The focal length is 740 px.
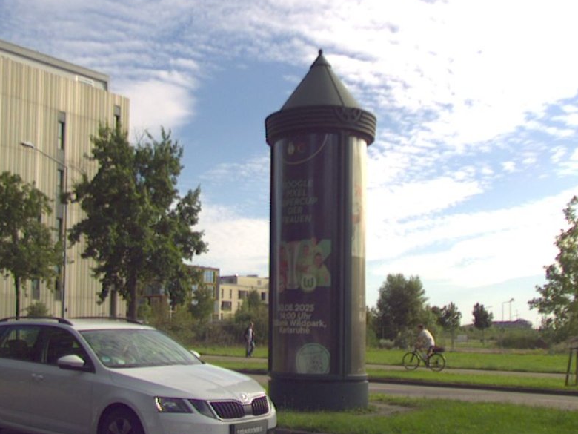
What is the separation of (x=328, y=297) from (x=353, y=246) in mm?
831

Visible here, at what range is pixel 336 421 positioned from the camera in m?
8.79

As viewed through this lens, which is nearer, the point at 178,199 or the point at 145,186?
the point at 145,186

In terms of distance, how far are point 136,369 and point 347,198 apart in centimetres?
453

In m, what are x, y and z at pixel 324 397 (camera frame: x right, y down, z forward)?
(0.50, 2.50, 10.43)

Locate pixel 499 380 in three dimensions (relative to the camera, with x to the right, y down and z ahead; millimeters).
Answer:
(6951, 5261, 24722)

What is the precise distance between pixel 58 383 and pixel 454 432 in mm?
4254

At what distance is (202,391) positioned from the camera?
7.12 meters

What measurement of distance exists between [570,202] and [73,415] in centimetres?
1836

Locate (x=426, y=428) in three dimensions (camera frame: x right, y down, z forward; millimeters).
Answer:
(1517, 2271, 8147)

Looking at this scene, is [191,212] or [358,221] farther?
[191,212]

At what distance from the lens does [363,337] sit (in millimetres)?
10931

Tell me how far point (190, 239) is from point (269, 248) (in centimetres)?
2252

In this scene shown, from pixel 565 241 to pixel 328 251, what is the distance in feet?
44.7

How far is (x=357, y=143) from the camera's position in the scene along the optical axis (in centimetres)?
1128

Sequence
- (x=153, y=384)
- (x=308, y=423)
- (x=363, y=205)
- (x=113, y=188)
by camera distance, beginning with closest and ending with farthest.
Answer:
(x=153, y=384), (x=308, y=423), (x=363, y=205), (x=113, y=188)

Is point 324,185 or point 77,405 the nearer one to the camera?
point 77,405

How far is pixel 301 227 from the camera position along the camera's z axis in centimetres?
1087

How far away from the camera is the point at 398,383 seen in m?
23.1

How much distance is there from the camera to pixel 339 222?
10842 mm

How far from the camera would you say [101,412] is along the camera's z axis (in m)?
6.89

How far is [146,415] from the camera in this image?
263 inches

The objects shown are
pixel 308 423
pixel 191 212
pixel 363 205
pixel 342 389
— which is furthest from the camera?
pixel 191 212
